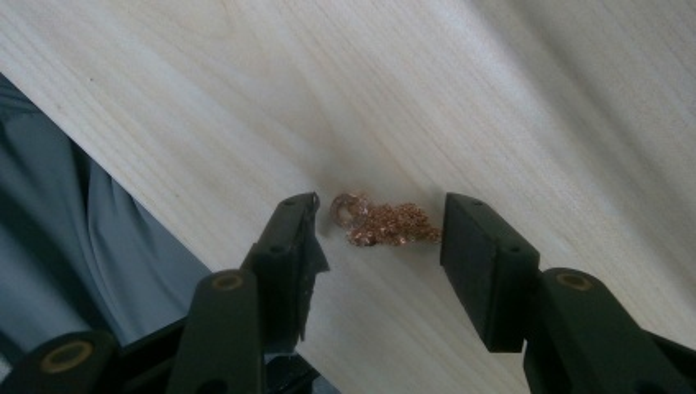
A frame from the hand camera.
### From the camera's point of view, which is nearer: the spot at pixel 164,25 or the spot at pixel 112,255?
the spot at pixel 164,25

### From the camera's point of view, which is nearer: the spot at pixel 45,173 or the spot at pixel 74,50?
the spot at pixel 74,50

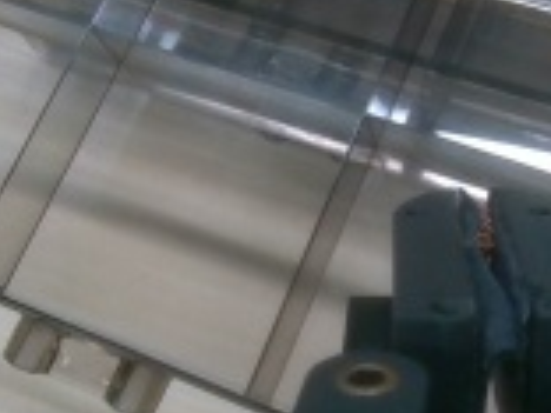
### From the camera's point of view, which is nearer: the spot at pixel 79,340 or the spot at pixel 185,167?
the spot at pixel 79,340

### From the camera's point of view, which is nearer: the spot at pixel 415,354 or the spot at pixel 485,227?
the spot at pixel 415,354

